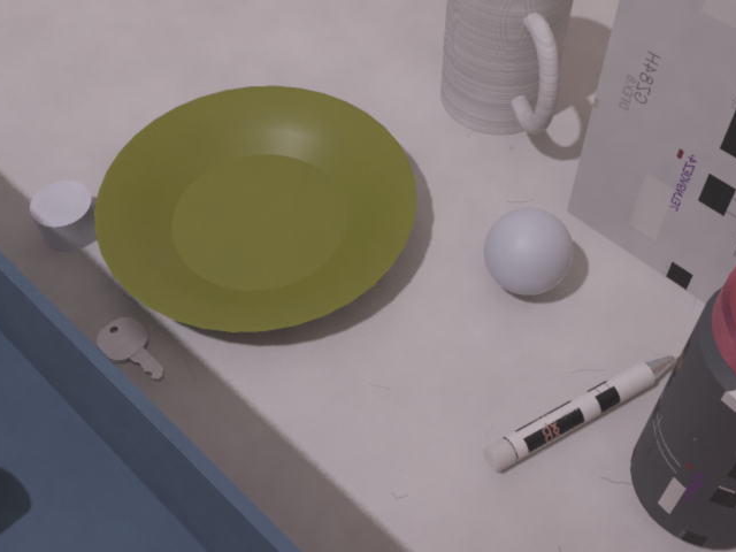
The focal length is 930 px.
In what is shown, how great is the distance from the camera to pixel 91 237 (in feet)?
1.600

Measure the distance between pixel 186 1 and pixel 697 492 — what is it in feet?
1.431

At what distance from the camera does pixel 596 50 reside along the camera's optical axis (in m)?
0.573

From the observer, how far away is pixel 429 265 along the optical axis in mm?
479

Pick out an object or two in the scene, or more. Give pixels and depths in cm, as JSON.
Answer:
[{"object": "mug", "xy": [503, 63], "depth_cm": 49.0}, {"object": "key", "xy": [129, 346], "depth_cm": 44.7}, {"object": "plate", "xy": [255, 208], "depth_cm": 49.7}, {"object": "ball", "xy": [528, 251], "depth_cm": 43.5}]

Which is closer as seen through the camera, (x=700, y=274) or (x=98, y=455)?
(x=98, y=455)

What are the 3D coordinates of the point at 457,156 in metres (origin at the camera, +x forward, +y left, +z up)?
(0.522, -0.050, 0.066)

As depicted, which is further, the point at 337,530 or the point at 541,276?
the point at 541,276

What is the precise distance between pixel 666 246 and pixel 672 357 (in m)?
0.056

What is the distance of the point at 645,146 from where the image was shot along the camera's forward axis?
0.427 metres

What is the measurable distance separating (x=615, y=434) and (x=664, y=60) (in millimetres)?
164

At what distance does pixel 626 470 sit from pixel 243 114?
0.277 m

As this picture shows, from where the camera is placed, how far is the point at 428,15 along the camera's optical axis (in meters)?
0.595

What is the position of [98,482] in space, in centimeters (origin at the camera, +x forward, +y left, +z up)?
(40.7, 11.8, -9.1)

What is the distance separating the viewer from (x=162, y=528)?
1.294 ft

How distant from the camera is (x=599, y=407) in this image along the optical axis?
41.9cm

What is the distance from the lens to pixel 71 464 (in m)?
0.412
